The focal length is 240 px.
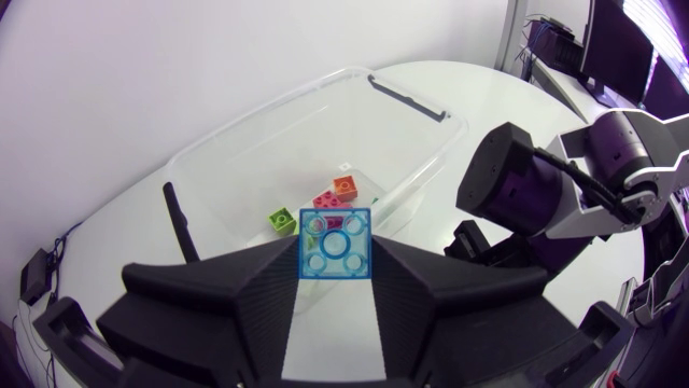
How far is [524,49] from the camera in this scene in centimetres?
88.1

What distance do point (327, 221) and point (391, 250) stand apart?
36 millimetres

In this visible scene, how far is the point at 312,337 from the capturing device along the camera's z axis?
25.4 cm

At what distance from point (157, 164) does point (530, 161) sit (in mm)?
653

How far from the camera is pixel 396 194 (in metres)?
0.173

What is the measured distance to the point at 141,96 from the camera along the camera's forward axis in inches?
14.36

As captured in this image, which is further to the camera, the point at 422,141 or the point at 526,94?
the point at 526,94

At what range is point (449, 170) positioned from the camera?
1.342 feet

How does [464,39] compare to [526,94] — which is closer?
[526,94]

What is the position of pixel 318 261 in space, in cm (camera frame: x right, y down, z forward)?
(-0.7, 3.7, 10.2)

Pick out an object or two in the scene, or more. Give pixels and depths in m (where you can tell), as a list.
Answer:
- orange brick (345, 185): 0.377 m
- lime brick (284, 220): 0.340 m
- blue brick (336, 245): 0.103 m
- pink brick (325, 202)
- clear container (426, 113)

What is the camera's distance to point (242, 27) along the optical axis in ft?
1.349

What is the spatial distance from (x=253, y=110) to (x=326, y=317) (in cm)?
26.5

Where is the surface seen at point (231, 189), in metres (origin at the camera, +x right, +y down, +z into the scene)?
(-0.126, 0.016, 0.281)

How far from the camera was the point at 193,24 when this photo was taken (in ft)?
1.131

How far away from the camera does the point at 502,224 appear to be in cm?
12.6

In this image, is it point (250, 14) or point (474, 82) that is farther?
point (474, 82)

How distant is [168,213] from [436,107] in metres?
0.484
